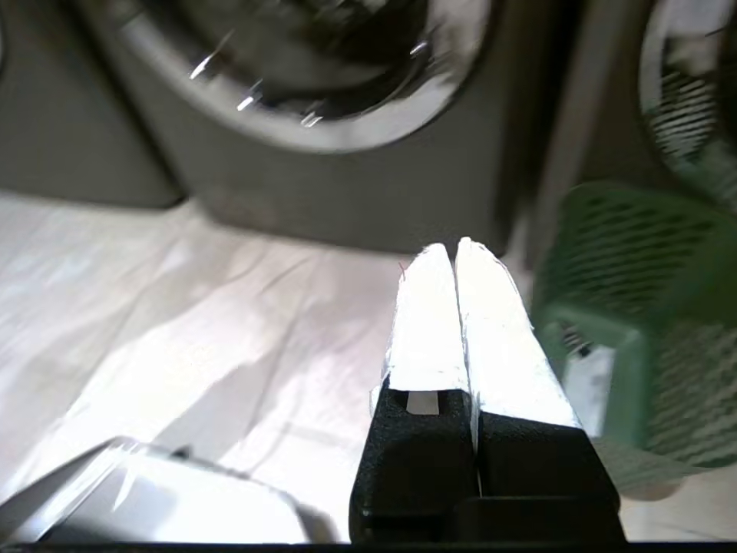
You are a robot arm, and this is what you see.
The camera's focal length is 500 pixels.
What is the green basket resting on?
The green basket is resting on the floor.
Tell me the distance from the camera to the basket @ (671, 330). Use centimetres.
77.0
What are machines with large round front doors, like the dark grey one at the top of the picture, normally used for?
Laundry
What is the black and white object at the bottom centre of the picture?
It is the gripper, with its two white-tipped fingers held together.
